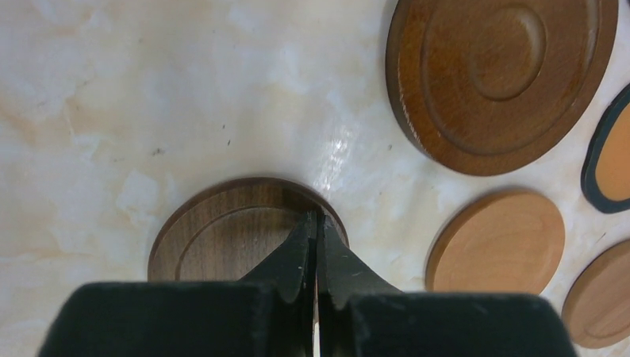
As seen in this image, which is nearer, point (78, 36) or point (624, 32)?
point (78, 36)

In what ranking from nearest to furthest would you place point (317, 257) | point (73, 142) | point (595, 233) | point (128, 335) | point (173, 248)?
point (128, 335) → point (317, 257) → point (73, 142) → point (173, 248) → point (595, 233)

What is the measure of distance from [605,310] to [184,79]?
308 mm

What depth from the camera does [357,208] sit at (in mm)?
164

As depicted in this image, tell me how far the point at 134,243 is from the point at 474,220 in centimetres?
16.3

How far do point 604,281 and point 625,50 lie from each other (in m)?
0.150

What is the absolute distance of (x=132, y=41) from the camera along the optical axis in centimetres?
11.7

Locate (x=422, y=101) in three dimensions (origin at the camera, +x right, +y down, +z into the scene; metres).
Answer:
(0.045, -0.032, 0.144)

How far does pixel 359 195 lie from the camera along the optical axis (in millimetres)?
162

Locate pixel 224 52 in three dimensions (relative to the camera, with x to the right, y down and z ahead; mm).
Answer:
(-33, -46, 125)

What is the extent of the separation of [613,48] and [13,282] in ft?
0.960

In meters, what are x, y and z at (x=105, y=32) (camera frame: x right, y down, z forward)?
(-0.070, -0.049, 0.114)

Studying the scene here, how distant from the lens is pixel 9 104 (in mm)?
114

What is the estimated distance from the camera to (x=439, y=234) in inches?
7.23

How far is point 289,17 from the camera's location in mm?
127

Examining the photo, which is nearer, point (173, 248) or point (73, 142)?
point (73, 142)

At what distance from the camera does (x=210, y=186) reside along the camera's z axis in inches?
5.56

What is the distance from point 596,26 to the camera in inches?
6.04

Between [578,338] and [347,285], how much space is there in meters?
0.264

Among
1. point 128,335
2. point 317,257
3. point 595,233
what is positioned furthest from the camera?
point 595,233

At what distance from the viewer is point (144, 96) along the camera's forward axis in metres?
0.124

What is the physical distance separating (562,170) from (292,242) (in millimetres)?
170

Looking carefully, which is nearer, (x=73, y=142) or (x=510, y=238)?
(x=73, y=142)
